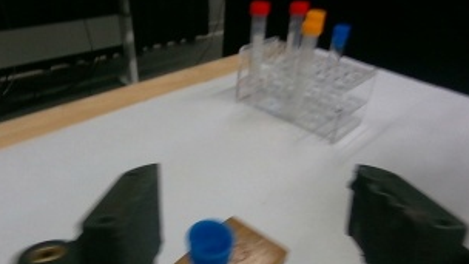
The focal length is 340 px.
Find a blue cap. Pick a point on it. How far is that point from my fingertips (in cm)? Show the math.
Where the fingertips would meet: at (253, 200), depth ≈ 11.4 cm
Blue cap: at (210, 233), depth ≈ 11.9 cm
Forward = object depth − fingertip depth = 11.9 − 11.4 = 0.5 cm
Right of the fingertips ≈ -1.5 cm
Down from the fingertips ≈ 1.2 cm
Straight-line distance = √(forward² + right² + down²) = √(0.5² + (-1.5)² + 1.2²) = 2.0 cm
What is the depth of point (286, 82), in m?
0.409
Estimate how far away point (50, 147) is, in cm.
36.4
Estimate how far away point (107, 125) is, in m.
0.405
